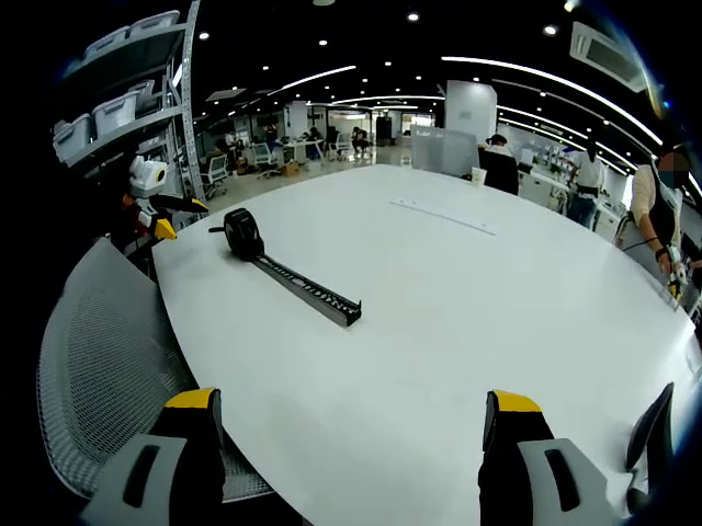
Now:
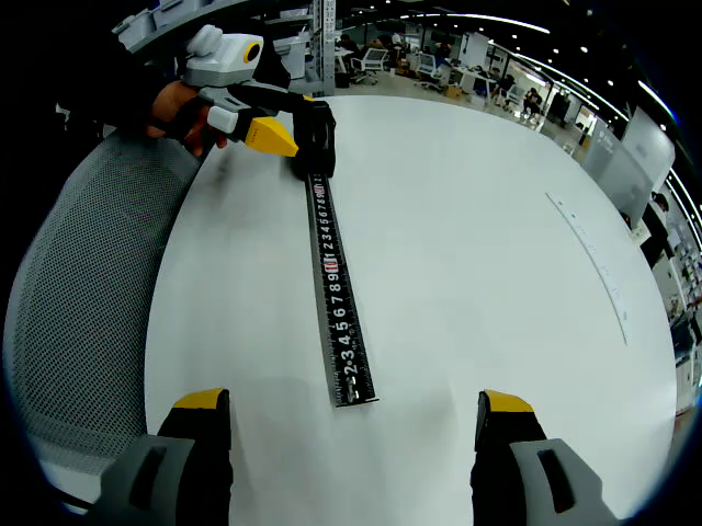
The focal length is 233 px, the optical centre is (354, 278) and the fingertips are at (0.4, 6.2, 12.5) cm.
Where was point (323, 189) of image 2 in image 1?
[268, 262]
